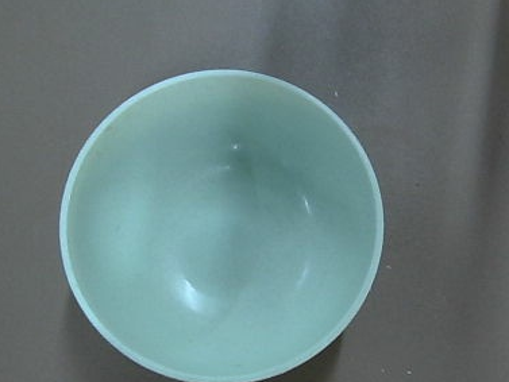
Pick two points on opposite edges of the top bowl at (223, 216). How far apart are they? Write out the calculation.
Physical size ≈ 13.4 cm
Opposite edges: (60, 227), (382, 227)
Size in pixels = 382 − 60 = 322 px
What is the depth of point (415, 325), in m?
0.31
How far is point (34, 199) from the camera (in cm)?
31.8
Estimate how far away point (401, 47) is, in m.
0.34
